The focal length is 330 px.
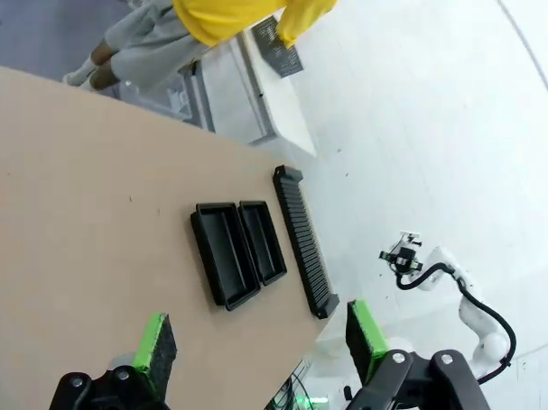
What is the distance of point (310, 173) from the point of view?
221.1 cm

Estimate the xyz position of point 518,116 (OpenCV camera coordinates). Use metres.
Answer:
(1.543, -0.568, 1.596)

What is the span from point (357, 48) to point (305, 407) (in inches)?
83.83

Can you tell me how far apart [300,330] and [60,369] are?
660mm

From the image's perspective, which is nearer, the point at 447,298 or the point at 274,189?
the point at 274,189

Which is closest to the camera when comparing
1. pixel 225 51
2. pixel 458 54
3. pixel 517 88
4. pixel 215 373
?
pixel 215 373

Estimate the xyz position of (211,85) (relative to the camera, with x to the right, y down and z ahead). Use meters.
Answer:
(-0.505, -0.981, 2.512)

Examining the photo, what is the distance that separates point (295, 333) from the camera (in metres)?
0.786

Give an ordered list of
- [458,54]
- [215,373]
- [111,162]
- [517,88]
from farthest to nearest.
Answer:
[458,54] > [517,88] > [215,373] > [111,162]

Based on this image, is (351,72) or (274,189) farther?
(351,72)

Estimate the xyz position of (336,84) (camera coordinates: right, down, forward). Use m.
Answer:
(0.427, -0.829, 2.109)

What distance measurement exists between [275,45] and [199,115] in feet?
3.466

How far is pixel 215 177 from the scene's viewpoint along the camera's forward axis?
68.3 centimetres

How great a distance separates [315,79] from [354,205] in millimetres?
910

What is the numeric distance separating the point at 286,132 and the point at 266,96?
7.18 inches

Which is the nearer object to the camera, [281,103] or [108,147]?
[108,147]

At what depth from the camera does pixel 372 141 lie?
2030 mm

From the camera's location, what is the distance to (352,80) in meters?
2.066

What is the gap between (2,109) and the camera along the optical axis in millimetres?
272

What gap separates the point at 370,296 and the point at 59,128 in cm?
203.1

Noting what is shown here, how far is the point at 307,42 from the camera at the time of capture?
7.100 feet

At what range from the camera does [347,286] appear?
2098mm

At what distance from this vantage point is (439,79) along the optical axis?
72.07 inches
